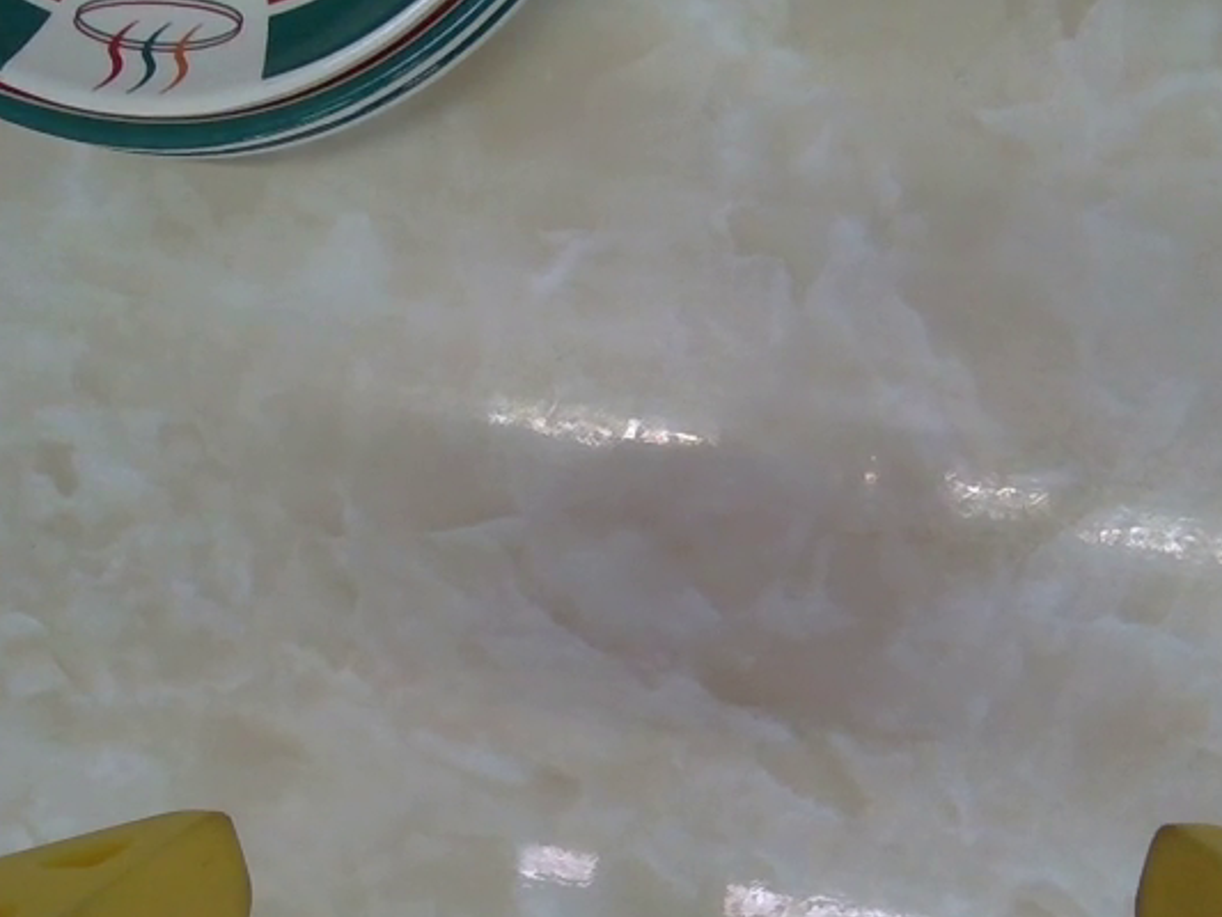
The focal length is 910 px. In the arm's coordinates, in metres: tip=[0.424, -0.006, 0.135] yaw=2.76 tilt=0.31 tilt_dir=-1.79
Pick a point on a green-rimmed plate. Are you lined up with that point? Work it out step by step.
Green-rimmed plate: at (196, 58)
Going straight down, the gripper lands at: (718, 604)
Offset right in the picture: about -0.105 m
Offset up in the picture: about 0.115 m
Picture right, in the arm's axes = (cos(yaw), sin(yaw)) = (cos(2.76), sin(2.76)) = (-0.928, 0.372)
Picture up, in the arm's axes = (-sin(yaw), cos(yaw)) = (-0.372, -0.928)
Move = offset right * picture right + offset up * picture up = -0.105 * (-0.928, 0.372) + 0.115 * (-0.372, -0.928) = (0.055, -0.146) m
New position = tip + move = (0.424, -0.006) + (0.055, -0.146) = (0.479, -0.152) m
Distance to move = sqrt(0.055^2 + (-0.146)^2) = 0.156 m
Lined up (within 0.02 m)? 0.156 >= 0.02, so no
